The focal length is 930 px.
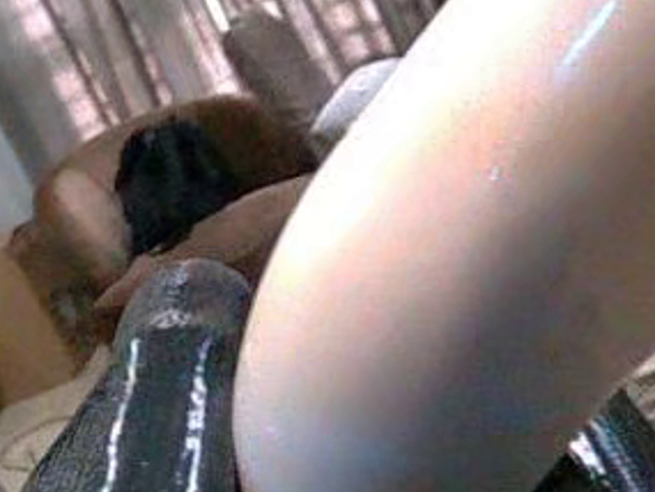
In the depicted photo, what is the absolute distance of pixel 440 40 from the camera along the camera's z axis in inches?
2.49

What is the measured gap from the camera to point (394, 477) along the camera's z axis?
0.06 meters

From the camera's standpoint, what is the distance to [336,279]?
0.06 metres

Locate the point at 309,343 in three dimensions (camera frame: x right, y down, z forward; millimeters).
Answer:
(-1, 6, 62)

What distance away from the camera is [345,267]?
0.198 feet

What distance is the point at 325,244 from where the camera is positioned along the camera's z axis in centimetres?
6.2

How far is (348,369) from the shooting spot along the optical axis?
0.06 metres

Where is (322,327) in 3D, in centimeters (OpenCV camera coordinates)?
(0.0, 0.5, 6.1)

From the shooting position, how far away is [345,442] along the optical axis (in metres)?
0.06

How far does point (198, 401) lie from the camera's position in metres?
0.07

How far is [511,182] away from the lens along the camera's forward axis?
5.8 centimetres

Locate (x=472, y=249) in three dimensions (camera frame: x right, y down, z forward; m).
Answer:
(0.009, 0.000, 0.058)
